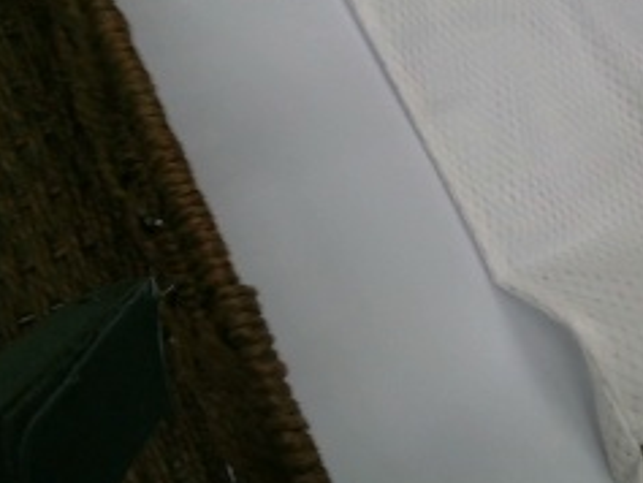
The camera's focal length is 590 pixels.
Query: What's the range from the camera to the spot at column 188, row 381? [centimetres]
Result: Its depth is about 22.8 centimetres.
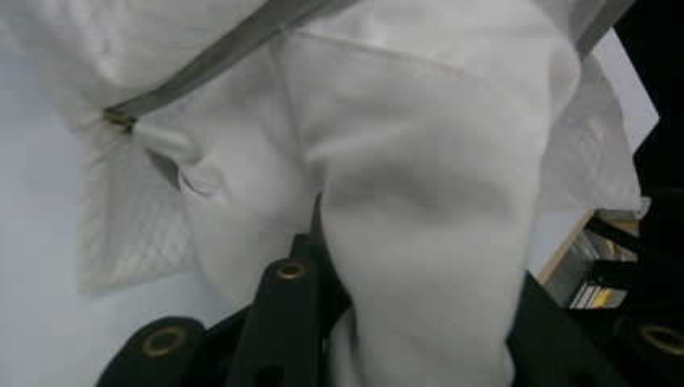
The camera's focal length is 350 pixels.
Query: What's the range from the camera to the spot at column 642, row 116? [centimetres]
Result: Its depth is about 33.6 centimetres.
